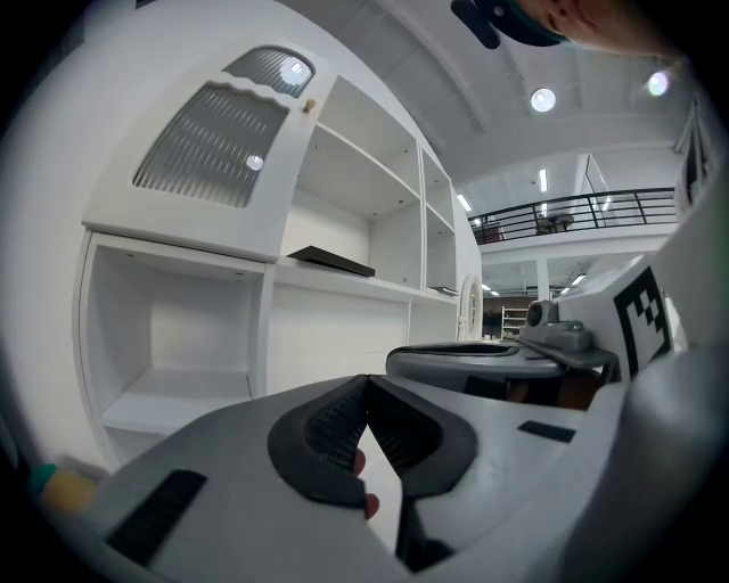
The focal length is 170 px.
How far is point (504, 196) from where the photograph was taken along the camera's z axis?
3444mm

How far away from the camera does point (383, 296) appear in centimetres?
58.9

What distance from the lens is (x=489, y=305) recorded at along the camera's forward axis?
20.304 ft

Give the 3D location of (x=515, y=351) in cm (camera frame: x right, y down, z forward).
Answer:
(9.5, 3.8, 8.5)

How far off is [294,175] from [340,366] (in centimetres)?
56.1

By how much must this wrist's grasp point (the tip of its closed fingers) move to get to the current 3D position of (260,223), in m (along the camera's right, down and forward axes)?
(-0.151, -0.146, 0.096)

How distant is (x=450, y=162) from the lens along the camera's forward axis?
132.87 inches

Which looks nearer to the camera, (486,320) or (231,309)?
(231,309)

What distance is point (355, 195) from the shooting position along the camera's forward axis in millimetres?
522

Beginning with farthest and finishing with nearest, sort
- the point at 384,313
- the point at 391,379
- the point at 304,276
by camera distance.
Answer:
the point at 384,313 > the point at 304,276 > the point at 391,379

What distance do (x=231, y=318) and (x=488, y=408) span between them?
49.0 centimetres

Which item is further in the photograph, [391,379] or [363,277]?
[363,277]

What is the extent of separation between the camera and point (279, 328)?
1.468 ft

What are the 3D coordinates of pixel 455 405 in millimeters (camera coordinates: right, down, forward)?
(41, 52, 64)

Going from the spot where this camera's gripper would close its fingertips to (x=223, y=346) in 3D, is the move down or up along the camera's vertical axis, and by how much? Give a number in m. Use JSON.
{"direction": "down", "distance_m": 0.085}

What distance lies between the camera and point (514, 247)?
2.851m

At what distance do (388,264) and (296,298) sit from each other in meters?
0.323

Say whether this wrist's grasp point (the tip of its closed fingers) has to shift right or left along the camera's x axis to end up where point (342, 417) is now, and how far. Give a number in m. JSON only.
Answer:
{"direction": "left", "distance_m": 0.020}

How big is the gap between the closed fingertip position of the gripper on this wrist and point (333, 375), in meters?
0.512

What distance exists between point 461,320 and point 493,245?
2980 millimetres

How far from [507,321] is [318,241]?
801.8cm

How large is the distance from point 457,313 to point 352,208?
23.84 inches

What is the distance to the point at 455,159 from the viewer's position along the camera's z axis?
3291 millimetres

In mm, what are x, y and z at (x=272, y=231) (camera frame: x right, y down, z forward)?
(-129, -83, 217)

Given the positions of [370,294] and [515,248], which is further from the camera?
[515,248]

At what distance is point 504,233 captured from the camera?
333.2cm

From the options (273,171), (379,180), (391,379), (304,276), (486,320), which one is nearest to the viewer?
(391,379)
